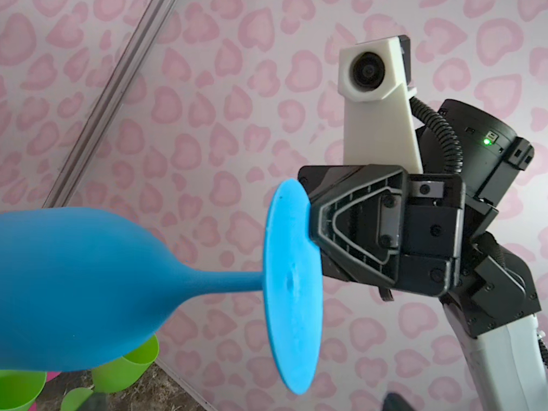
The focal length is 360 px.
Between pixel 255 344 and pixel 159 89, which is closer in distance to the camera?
pixel 159 89

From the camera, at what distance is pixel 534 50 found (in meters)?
0.652

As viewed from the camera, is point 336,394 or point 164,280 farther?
point 336,394

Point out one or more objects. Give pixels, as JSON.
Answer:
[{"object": "blue wine glass", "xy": [50, 286]}]

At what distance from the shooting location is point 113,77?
2.323ft

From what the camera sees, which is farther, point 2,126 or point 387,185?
point 2,126

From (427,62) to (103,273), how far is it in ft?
2.227

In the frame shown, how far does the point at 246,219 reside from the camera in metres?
0.760

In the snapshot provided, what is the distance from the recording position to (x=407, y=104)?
0.761ft

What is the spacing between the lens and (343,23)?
0.677 metres

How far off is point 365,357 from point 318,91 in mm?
513

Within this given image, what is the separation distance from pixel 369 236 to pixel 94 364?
15.9 cm

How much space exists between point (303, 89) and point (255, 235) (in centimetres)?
28.9

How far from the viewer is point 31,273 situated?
15.0 cm

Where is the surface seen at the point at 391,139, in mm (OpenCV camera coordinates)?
(73, -39, 238)

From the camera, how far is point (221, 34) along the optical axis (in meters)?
0.701

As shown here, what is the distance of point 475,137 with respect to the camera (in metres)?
0.280

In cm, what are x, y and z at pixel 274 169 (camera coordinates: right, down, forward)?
(-0.4, -6.8, 73.6)
